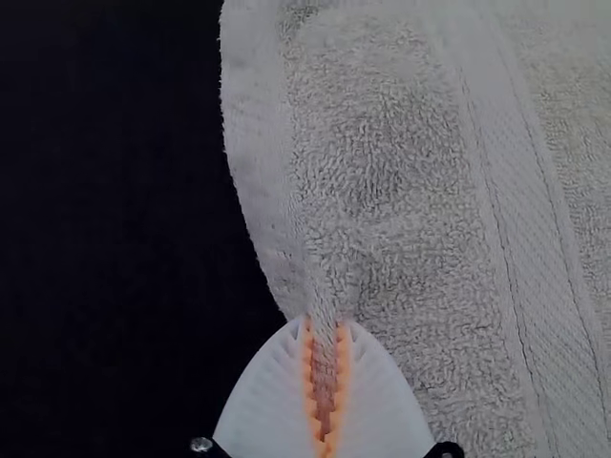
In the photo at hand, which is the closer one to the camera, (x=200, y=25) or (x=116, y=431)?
(x=116, y=431)

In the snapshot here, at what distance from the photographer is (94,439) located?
10.5 centimetres

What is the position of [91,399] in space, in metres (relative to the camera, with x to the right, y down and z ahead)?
(-0.057, 0.039, 0.109)

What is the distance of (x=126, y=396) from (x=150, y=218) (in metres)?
0.046

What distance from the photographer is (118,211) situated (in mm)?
127

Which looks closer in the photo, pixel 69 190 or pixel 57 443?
pixel 57 443

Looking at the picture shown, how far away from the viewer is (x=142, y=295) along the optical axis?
12.0 centimetres

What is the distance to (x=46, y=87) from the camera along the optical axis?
0.141 m

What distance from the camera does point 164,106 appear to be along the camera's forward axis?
0.459 feet

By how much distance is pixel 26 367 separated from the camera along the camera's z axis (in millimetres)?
110

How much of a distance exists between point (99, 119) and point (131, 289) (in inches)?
2.10

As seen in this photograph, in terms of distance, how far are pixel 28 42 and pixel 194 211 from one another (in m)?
0.102

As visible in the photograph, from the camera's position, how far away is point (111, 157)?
133mm

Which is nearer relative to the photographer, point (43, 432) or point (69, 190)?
point (43, 432)

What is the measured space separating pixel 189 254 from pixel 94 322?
3.0cm

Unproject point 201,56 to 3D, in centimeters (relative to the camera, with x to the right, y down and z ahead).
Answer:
(-3.8, -5.4, 14.4)

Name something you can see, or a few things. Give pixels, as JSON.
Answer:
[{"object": "towel", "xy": [382, 181]}]

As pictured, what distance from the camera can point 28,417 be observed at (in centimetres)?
10.5
